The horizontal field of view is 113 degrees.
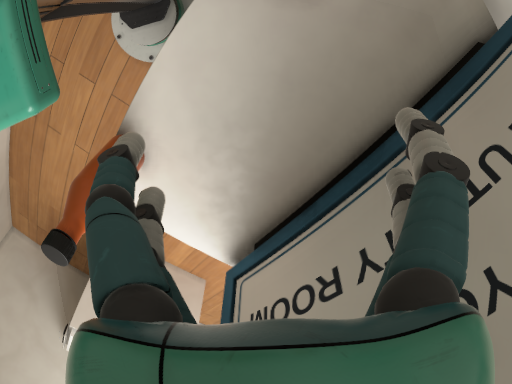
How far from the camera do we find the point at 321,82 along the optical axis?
318 millimetres

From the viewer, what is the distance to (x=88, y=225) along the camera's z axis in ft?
0.22

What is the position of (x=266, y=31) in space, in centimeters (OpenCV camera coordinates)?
(1.3, -19.9, 28.0)

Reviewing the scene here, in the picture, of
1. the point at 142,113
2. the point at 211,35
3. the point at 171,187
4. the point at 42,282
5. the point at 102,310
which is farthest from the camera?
the point at 42,282

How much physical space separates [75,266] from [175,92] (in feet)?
9.69

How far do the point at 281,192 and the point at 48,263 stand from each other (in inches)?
118.19

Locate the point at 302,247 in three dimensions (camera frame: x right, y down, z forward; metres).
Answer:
(0.071, 0.085, 0.389)

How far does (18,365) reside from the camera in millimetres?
1279

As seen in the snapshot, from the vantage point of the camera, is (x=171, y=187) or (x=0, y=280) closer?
(x=171, y=187)

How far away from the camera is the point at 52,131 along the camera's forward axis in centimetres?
136.3

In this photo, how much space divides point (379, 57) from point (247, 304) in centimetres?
43.6

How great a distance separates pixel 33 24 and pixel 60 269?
2944 mm

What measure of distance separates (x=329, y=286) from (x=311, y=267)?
0.165 ft

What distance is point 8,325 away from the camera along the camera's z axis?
144.0 cm

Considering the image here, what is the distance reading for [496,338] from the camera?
4.49 inches

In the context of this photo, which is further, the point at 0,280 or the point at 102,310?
the point at 0,280

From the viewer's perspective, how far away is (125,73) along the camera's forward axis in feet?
3.84

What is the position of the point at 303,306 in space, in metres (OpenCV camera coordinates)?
(0.063, 0.151, 0.317)

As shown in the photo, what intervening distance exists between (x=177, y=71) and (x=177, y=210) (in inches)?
9.91

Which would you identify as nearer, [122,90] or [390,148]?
[390,148]

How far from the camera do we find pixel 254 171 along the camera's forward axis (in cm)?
40.9

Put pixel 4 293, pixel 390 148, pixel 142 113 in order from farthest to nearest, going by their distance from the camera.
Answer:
pixel 4 293
pixel 142 113
pixel 390 148

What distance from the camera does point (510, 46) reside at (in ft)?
0.62
